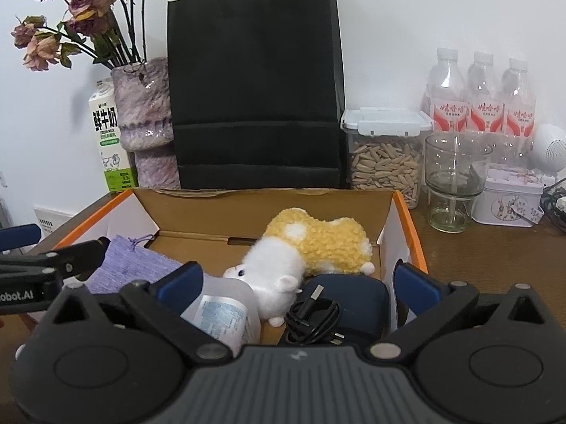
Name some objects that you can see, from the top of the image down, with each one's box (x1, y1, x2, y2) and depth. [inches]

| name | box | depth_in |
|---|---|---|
| white plastic bottle | [426, 48, 469, 133] | 14.4 |
| white plastic bottle | [466, 52, 504, 134] | 14.2 |
| clear plastic water bottle | [502, 58, 536, 167] | 13.5 |
| clear plastic food container | [342, 108, 433, 209] | 14.3 |
| clear glass cup | [425, 133, 492, 233] | 13.1 |
| white tin box | [471, 164, 544, 227] | 12.5 |
| cardboard box | [48, 189, 427, 294] | 13.9 |
| yellow white plush toy | [263, 208, 375, 275] | 10.1 |
| purple cloth pouch | [85, 235, 182, 294] | 9.9 |
| white plastic bottle | [181, 274, 261, 356] | 6.6 |

